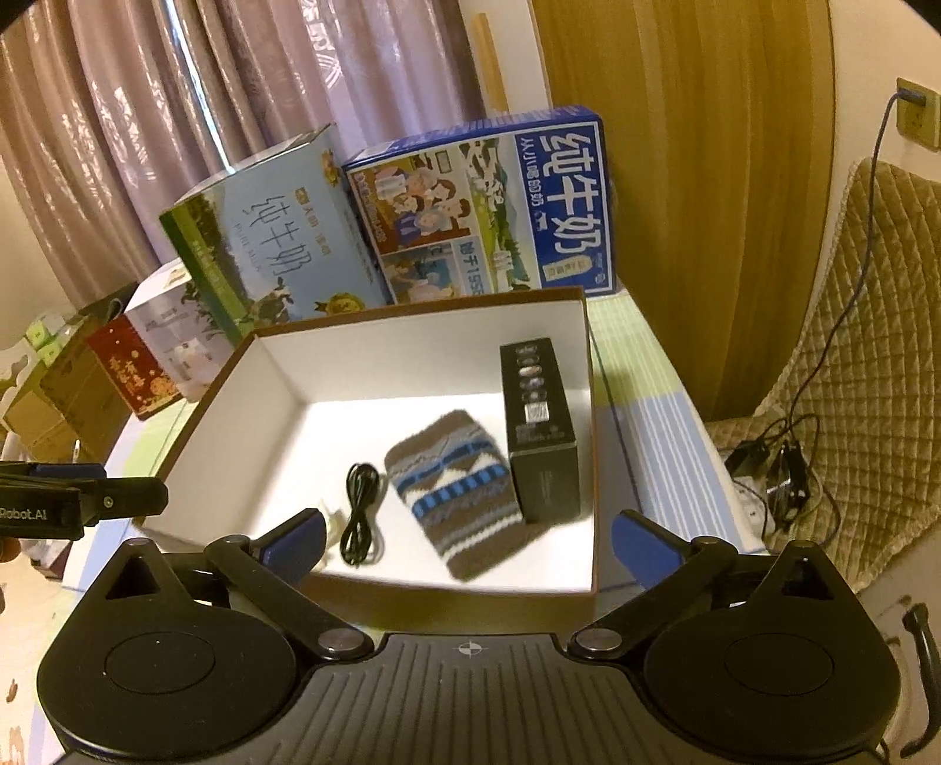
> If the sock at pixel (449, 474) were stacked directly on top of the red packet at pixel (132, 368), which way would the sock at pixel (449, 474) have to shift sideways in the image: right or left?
Left
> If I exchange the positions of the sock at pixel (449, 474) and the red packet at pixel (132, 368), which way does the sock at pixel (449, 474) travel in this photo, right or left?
Left
